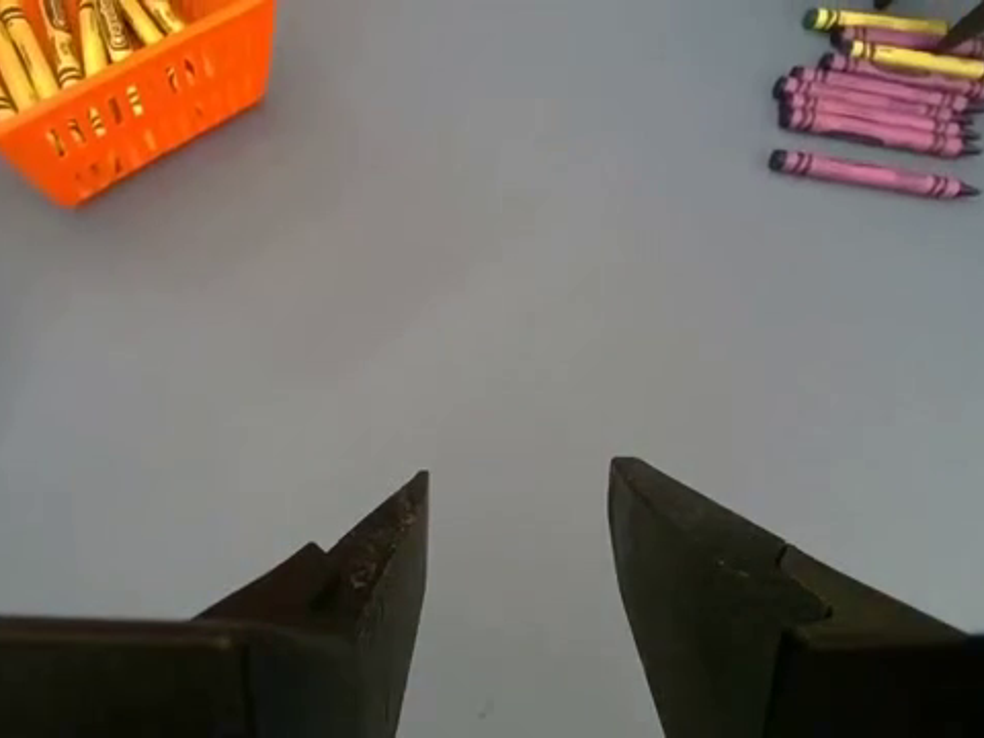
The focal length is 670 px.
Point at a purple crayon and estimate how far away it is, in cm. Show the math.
Position in the image: (794, 162)
Edge pixels: (769, 159), (978, 193)
Size in the image = √((978 - 769)² + (193 - 159)²) = 212 px
Physical size ≈ 9.6 cm
Distance = focal length × physical size / size in the image = 670 × 9.6 / 212 = 30.3 cm
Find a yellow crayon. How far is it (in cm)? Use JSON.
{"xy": [898, 58], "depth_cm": 30.5}
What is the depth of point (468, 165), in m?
0.268
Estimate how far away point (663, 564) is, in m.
0.082
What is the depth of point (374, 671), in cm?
6.6
